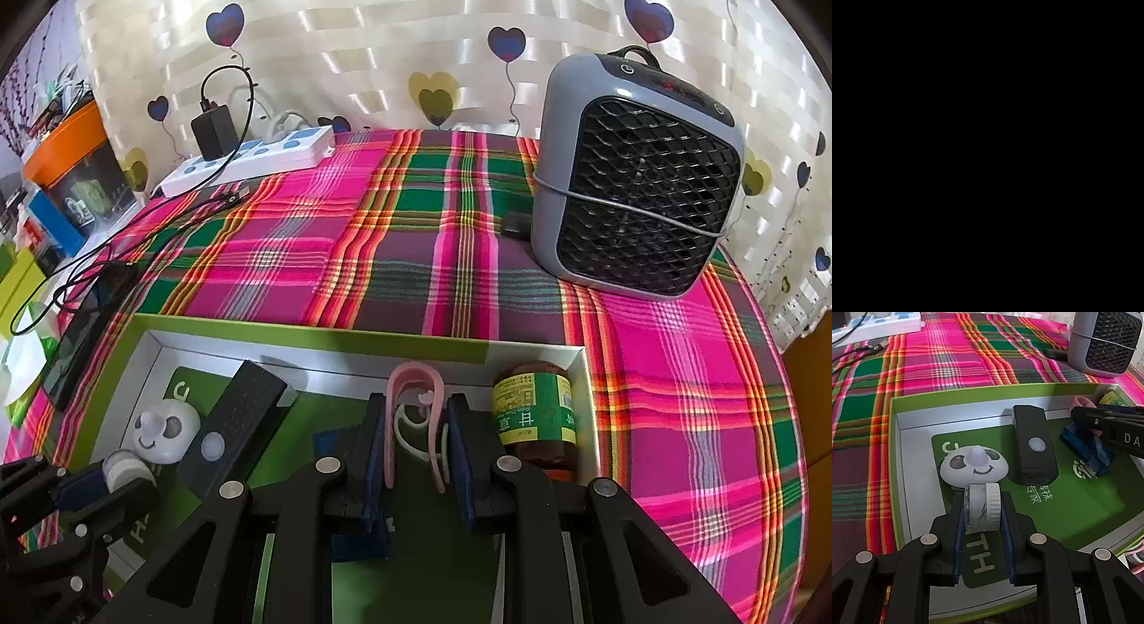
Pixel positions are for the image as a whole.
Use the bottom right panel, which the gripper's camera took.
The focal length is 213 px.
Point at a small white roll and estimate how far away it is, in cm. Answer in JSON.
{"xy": [982, 514], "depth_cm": 10.6}
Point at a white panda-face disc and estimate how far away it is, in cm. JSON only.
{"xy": [974, 466], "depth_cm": 12.8}
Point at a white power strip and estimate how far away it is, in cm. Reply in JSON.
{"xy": [859, 332], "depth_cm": 27.3}
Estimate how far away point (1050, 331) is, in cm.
38.8
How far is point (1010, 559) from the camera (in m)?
0.07
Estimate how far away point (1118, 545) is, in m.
0.12
